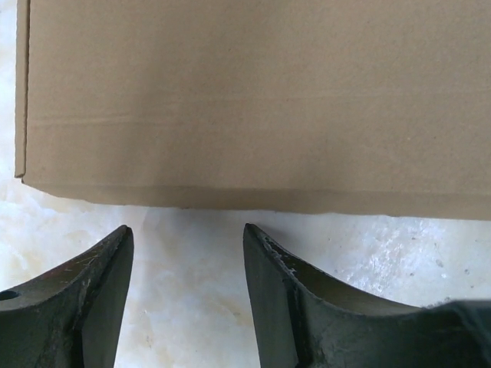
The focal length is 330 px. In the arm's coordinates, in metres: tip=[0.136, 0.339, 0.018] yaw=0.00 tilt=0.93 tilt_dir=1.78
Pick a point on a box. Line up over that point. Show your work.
Box: pixel (299, 106)
Going straight down, the gripper lands at: (194, 230)
Gap right in the image ≈ 0.047 m
Gap up in the image ≈ 0.047 m
Image right, in the arm's axes = (cos(yaw), sin(yaw)) = (cos(0.00), sin(0.00)) = (1.000, 0.000)
Image up, in the arm's axes = (-sin(yaw), cos(yaw)) = (0.000, 1.000)
Move = gap right × image right + gap up × image up = 0.047 × (1.000, 0.000) + 0.047 × (0.000, 1.000) = (0.047, 0.047) m
New position = tip + move = (0.136, 0.339) + (0.047, 0.047) = (0.183, 0.386) m
Distance to move = √(0.047² + 0.047²) = 0.066 m
Lined up before the move (within 0.02 m)? 0.066 ≥ 0.02, so no
